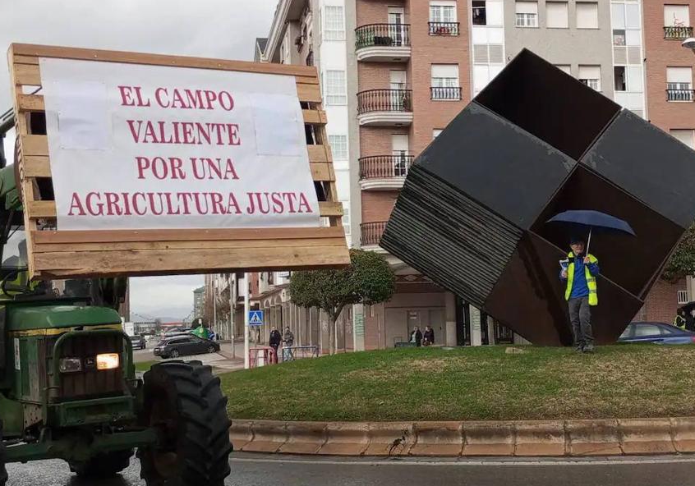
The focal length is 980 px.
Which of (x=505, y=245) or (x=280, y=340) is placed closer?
(x=505, y=245)

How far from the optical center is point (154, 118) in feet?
24.5

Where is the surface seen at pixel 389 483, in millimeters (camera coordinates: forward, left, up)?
(8714, -374, -2123)

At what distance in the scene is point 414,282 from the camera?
47193 millimetres

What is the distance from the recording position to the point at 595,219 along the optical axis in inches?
553

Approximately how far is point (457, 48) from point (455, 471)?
3921cm

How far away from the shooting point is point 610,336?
15.5m

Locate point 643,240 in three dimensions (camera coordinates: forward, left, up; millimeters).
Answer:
(14881, -4508, 44)

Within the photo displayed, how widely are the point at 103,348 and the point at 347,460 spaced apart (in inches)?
159

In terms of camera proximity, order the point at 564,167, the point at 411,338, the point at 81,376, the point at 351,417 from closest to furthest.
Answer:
the point at 81,376
the point at 351,417
the point at 564,167
the point at 411,338

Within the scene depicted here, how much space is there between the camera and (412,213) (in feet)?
53.0

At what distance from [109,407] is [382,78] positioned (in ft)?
134

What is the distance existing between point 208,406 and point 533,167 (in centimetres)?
864

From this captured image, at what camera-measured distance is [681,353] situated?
13.9 meters

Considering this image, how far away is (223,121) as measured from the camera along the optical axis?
7.75 metres

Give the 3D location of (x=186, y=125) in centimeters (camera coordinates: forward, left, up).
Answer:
(758, 124, 91)

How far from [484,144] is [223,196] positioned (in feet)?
26.9

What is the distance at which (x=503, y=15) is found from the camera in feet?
154

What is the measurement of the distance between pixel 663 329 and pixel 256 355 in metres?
23.1

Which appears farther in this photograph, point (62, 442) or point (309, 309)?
point (309, 309)

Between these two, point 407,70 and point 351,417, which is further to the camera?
point 407,70

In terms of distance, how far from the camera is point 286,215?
783cm

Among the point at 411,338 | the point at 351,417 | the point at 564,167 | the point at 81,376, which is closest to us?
the point at 81,376
